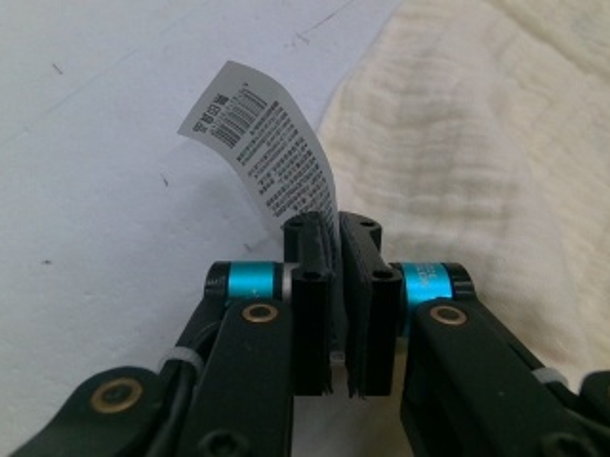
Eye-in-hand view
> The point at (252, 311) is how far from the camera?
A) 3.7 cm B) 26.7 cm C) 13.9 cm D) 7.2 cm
D)
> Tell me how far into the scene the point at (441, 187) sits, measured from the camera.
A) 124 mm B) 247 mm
A)
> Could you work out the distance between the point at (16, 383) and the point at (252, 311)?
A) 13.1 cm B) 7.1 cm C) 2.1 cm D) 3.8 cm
B)
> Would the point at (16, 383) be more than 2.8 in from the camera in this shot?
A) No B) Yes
B)
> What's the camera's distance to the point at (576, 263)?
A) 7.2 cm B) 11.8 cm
B)
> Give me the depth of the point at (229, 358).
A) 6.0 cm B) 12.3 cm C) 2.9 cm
A)
